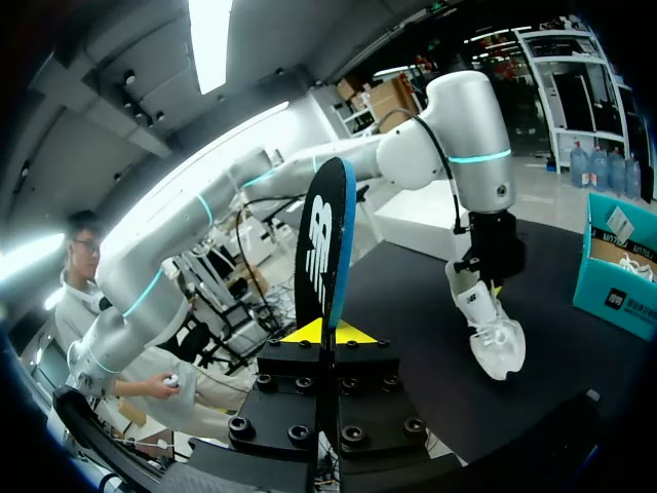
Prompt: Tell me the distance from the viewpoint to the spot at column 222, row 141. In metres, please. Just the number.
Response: 3.89

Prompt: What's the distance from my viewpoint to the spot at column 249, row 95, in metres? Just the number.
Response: 3.84

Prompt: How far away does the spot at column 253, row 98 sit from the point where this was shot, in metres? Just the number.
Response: 3.90

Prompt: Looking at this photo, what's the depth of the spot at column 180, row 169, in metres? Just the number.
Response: 3.71

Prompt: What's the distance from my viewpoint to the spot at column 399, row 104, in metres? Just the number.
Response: 2.79

